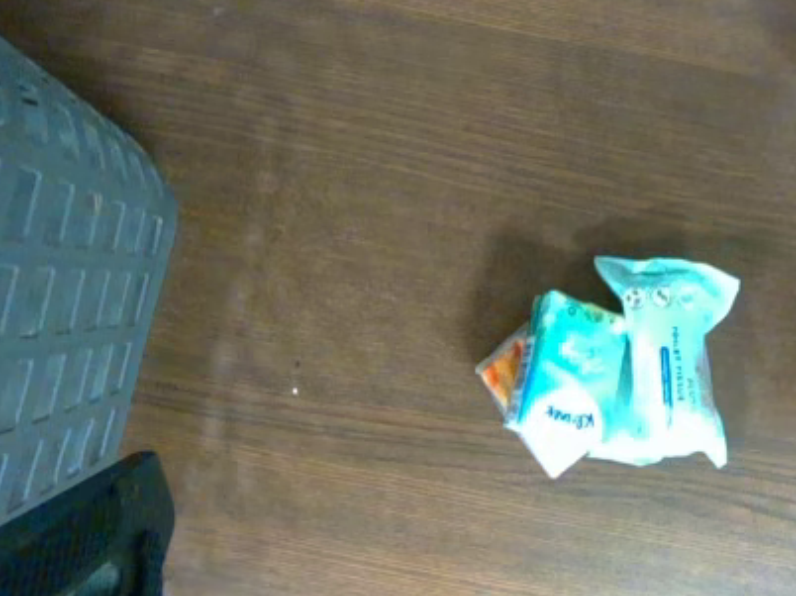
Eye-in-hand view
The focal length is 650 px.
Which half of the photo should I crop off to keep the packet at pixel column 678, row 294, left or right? Left
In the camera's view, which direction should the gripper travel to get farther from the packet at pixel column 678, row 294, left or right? Left
